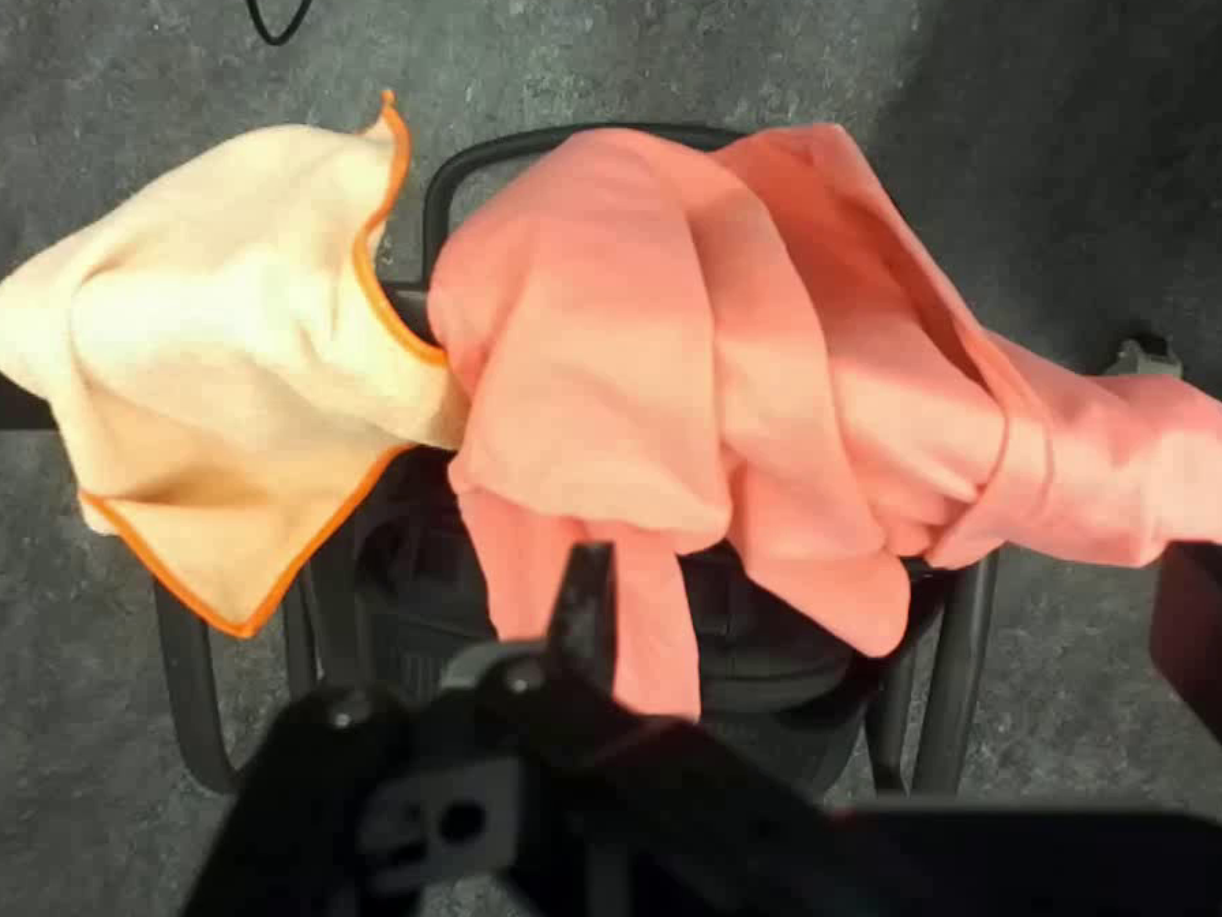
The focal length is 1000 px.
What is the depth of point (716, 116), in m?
1.198
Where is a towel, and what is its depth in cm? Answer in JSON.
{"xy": [739, 380], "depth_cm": 30.3}
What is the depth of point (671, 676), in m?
0.413
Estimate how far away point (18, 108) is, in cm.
128.2
